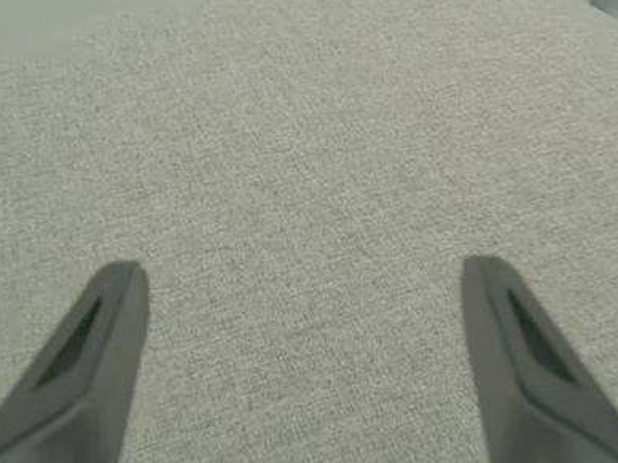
[request] How far does point (352, 148) lie from the point of view of this shot (metres)?
[reply] Roughly 0.28 m.
[request] How far does point (249, 169) lie from the point of view of this shot (metres)?
[reply] Roughly 0.28 m.
[request] How far does point (250, 427) lie from the point of view of this shot (metres)?
[reply] Roughly 0.19 m.
[request] How far does point (548, 77) lie from the point of view of this shot (metres)?
[reply] Roughly 0.33 m.
